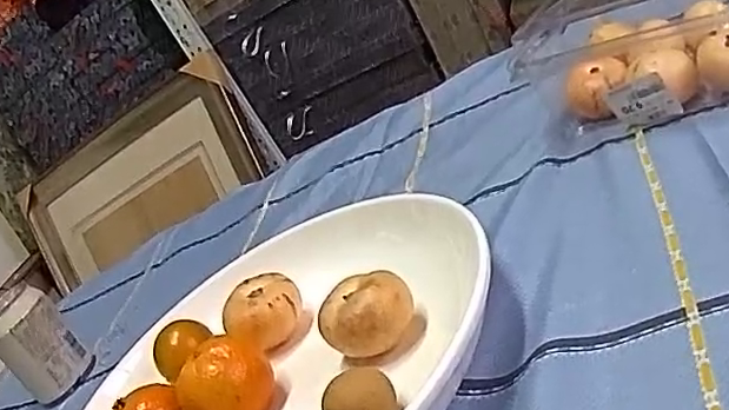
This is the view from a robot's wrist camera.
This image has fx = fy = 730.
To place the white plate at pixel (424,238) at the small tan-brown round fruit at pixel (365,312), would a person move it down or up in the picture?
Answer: down
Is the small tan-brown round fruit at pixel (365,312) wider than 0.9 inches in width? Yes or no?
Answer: yes
